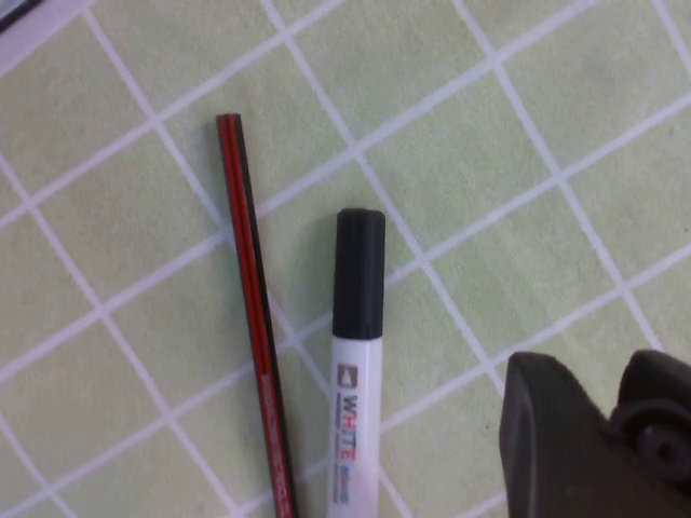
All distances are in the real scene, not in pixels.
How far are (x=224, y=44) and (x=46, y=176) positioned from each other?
69mm

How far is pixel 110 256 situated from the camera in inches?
8.17

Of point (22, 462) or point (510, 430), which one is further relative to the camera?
point (22, 462)

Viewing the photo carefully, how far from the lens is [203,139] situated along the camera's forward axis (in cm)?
20.2

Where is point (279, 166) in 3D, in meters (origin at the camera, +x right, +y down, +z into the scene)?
(-0.019, -0.031, 0.202)

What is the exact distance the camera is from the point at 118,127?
203mm

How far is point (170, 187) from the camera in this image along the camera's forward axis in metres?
0.204

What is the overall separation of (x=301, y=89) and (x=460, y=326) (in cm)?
8.8

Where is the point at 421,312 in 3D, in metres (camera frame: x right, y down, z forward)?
(0.026, 0.014, 0.205)

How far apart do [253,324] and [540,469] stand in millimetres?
134

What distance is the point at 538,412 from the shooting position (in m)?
0.091

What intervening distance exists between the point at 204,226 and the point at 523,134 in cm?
10.1

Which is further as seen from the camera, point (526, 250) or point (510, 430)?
point (526, 250)

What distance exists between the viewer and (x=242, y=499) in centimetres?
21.5

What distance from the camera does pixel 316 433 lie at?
0.211 m

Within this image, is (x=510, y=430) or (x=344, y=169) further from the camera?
(x=344, y=169)

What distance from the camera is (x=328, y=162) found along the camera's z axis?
0.201 metres

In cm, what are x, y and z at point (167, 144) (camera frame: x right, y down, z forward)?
(-5.3, -3.8, 20.3)

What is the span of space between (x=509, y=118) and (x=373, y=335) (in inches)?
3.02

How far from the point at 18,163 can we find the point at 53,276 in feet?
0.121

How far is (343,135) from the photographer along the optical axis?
200 millimetres
